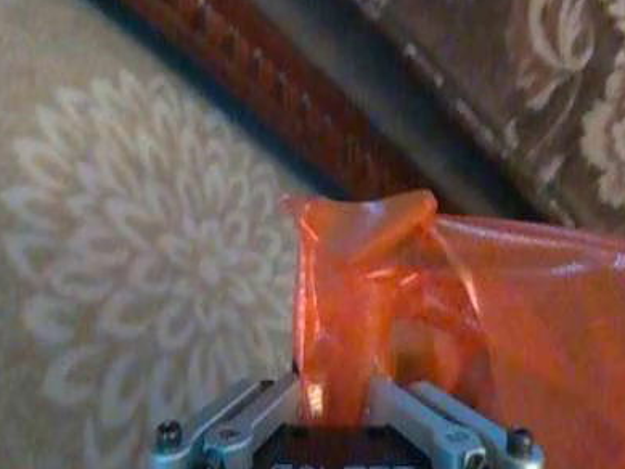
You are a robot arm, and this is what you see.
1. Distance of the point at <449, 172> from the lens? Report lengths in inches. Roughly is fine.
31 inches
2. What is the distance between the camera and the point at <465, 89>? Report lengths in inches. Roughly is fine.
23 inches
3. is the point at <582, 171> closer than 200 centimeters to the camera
yes
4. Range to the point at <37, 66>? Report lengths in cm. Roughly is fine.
53 centimeters
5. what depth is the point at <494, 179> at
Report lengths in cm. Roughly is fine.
80 centimeters
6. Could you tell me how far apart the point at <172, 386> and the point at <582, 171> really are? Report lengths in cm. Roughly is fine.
54 centimeters
